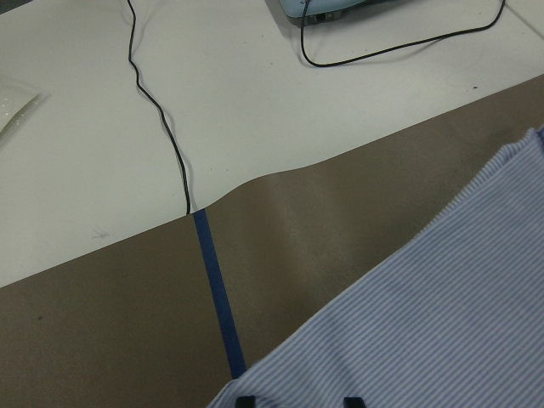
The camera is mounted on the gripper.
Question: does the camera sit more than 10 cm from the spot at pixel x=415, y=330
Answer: Yes

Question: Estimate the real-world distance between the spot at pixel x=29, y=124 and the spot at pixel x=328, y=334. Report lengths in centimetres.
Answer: ~56.9 cm

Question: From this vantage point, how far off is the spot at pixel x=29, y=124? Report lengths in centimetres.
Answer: ~57.9 cm

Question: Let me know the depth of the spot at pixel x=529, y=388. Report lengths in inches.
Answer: ~7.7 in

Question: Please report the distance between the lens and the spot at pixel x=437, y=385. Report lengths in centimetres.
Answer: ~20.0 cm

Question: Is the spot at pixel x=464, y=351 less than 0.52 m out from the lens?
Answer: Yes

